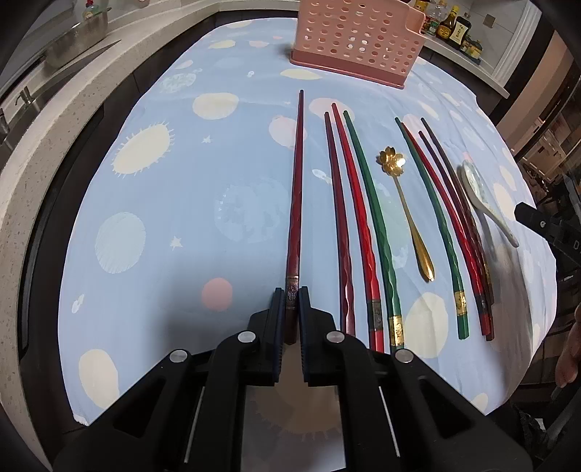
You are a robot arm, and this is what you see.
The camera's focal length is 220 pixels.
Q: Distance of the dark red chopstick seen at <296, 189> relative to the spot at <135, 206>? In centimeters, please.
A: 12.4 centimetres
Q: Of the spot at <158, 85> and the dark red chopstick seen at <296, 189>, which has the smaller depth?
A: the dark red chopstick seen at <296, 189>
Q: Find the distance between the spot at <456, 227> and the spot at <244, 370>. In centimeters, please.
A: 20.0 centimetres
Q: Depth estimate for the spot at <230, 63>, please. In centimeters, please.
A: 23.3 centimetres
